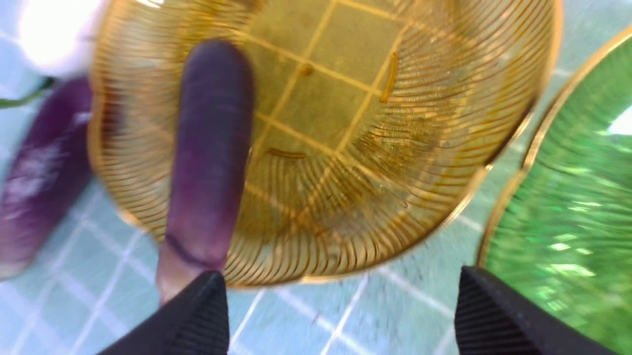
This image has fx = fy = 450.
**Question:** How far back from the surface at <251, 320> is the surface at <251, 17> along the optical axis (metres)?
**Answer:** 0.042 m

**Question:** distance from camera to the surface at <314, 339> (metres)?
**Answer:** 0.231 m

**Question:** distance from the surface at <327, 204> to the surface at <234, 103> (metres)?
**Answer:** 0.071 m

